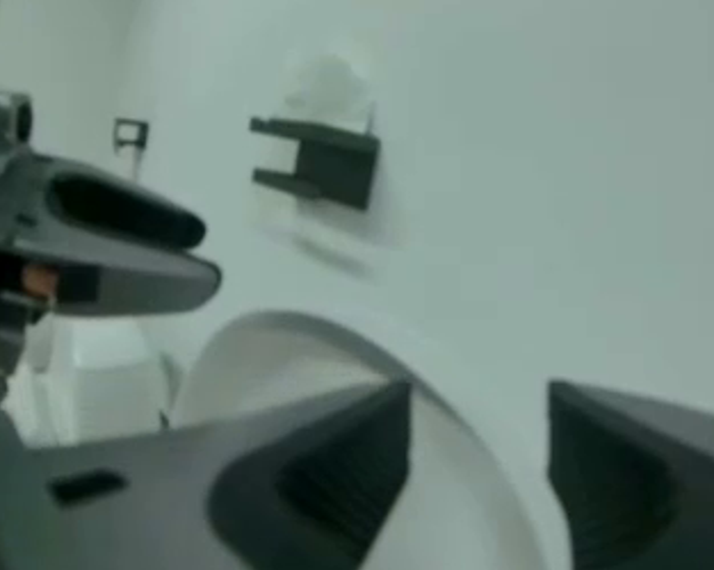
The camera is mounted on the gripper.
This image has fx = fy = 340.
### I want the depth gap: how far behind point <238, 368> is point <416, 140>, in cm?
7.8 centimeters

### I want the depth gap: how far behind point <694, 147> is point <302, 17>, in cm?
32.9 centimeters

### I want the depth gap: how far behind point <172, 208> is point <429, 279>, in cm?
18.1 centimeters

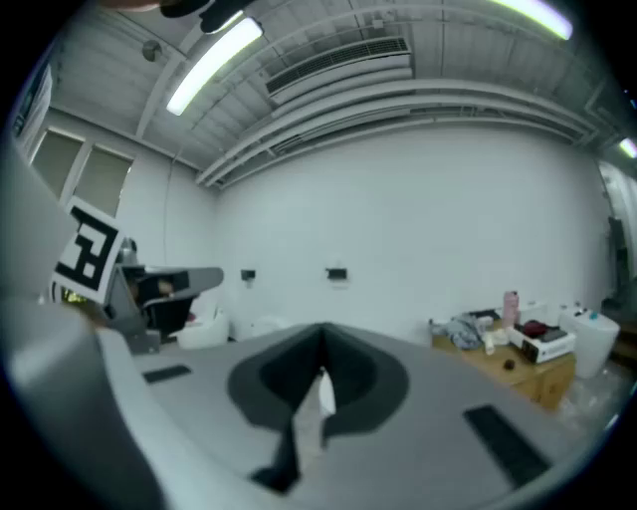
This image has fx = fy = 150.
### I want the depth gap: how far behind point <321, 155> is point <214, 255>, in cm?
64.7 centimeters

